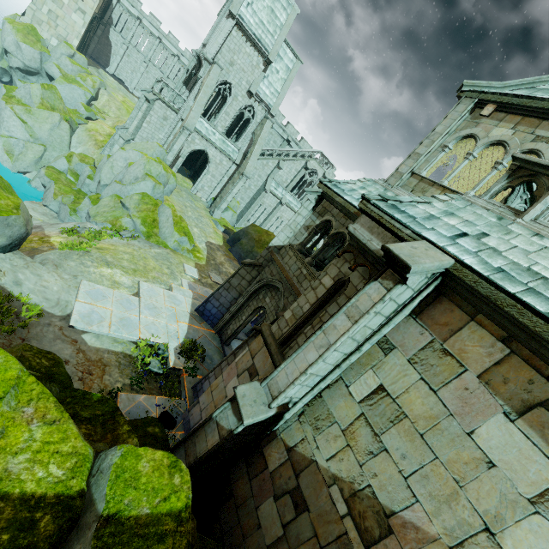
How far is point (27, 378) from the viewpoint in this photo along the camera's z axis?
3.22 meters

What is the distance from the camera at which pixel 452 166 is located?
11.2 meters

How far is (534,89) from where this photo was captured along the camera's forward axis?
905 cm

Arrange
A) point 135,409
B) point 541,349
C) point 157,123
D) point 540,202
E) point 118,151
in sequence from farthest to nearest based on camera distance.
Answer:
point 157,123
point 118,151
point 135,409
point 540,202
point 541,349

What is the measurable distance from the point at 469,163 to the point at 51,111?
116 feet

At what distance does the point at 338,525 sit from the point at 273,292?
26.5 ft

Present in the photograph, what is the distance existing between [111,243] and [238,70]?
909 inches

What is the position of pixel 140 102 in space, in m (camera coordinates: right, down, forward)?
(-13.82, -17.71, 28.27)

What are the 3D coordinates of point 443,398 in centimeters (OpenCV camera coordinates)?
(267, 197, 436)

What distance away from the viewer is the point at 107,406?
4.83 m

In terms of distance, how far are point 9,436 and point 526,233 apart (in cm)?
785

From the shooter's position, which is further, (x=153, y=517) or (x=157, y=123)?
(x=157, y=123)

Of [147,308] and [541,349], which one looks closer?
[541,349]

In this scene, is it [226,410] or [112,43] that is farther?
[112,43]

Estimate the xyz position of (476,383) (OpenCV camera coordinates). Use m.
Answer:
(3.05, 1.65, 4.14)

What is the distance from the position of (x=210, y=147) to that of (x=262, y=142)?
5707mm

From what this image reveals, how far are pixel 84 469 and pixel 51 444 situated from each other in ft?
1.42

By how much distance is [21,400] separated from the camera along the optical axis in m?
3.03

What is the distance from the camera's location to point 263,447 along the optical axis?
6.29 metres

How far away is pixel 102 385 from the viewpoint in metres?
8.04

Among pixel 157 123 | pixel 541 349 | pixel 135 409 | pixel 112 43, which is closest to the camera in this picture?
pixel 541 349

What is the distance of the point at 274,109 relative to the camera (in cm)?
3008

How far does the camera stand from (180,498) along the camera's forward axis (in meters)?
2.96
